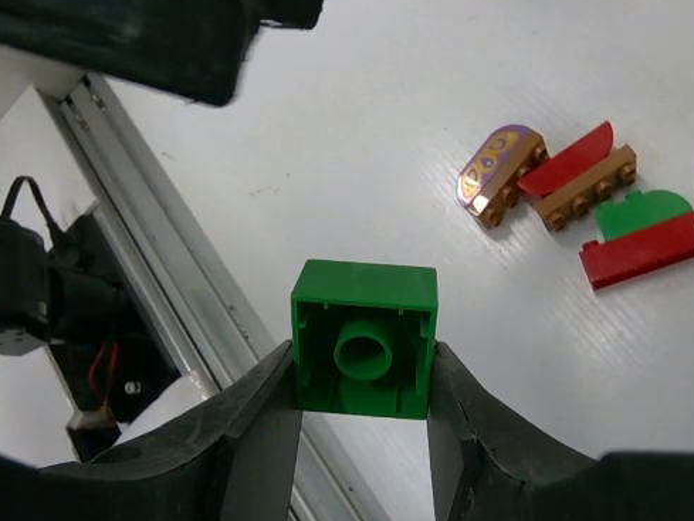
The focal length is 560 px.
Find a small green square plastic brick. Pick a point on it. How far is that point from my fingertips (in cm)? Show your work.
Where the fingertips would meet: pixel (363, 354), depth ≈ 14.9 cm
Small green square plastic brick: pixel (362, 315), depth ≈ 13.2 cm
Ahead = object depth − fingertip depth = 13.2 − 14.9 = -1.7 cm
Right of the fingertips ≈ 0.0 cm
Down from the fingertips ≈ -1.1 cm
Distance = √(ahead² + right² + down²) = √((-1.7)² + 0.0² + (-1.1)²) = 2.0 cm
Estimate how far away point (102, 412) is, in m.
0.486
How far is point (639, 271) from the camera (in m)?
0.319
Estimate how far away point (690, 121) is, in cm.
33.7
